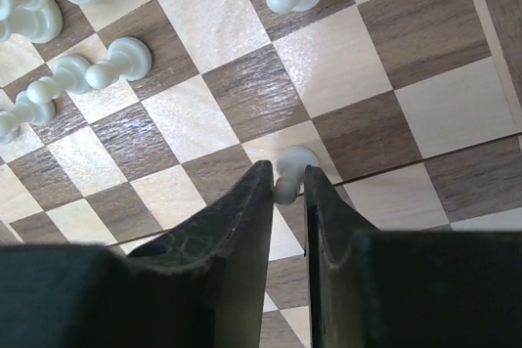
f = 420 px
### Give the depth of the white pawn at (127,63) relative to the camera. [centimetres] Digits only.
14.6

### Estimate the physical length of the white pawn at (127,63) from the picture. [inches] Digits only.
0.9

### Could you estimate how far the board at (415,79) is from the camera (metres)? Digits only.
0.133

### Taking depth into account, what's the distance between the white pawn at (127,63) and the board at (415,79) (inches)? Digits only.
3.9

